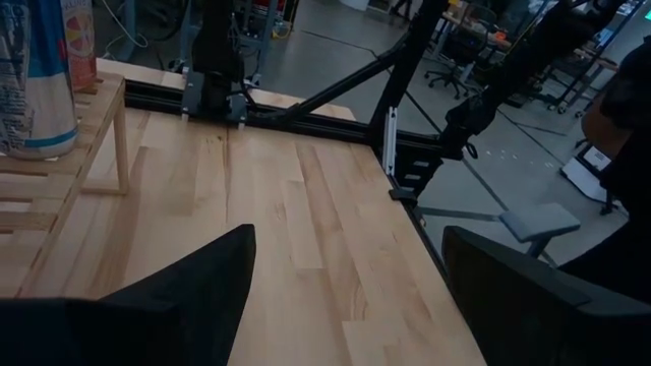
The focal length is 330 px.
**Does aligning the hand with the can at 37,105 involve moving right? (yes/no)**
No

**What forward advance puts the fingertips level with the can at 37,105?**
5 in

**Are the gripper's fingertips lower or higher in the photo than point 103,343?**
Higher

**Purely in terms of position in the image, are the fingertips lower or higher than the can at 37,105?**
Lower

